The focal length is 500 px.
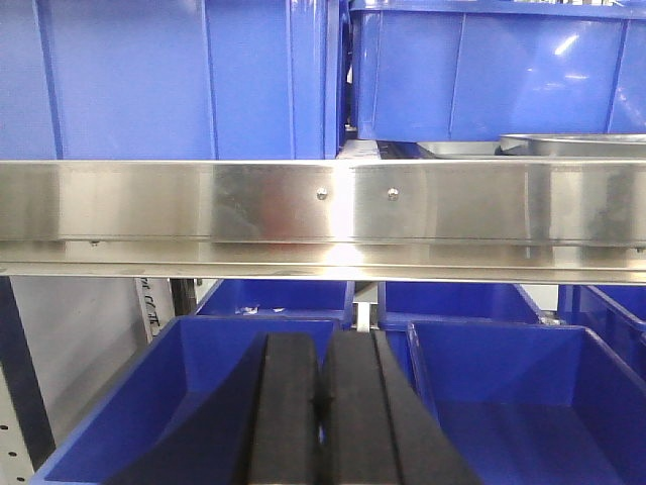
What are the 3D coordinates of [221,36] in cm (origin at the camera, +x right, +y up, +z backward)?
(-7.2, 14.8, -40.4)

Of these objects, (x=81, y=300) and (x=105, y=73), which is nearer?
(x=105, y=73)

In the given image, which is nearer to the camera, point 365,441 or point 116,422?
point 365,441

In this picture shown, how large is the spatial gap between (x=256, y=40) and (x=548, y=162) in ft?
0.802

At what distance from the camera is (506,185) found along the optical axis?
383mm

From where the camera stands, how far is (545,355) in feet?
2.955

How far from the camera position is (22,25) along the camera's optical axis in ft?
1.330

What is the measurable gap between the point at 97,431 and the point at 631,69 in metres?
0.849

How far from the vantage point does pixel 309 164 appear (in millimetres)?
388

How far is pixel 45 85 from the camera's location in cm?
42.7

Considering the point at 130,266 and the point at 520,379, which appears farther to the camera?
the point at 520,379

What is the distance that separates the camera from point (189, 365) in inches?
37.64

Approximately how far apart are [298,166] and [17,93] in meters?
0.253

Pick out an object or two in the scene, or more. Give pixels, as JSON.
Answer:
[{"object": "silver tray", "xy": [575, 144]}]

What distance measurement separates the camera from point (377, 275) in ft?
1.347

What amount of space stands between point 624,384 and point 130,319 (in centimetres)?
94.6

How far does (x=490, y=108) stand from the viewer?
0.613 meters

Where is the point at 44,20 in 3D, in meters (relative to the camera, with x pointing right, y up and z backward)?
(-0.216, 0.162, -0.407)
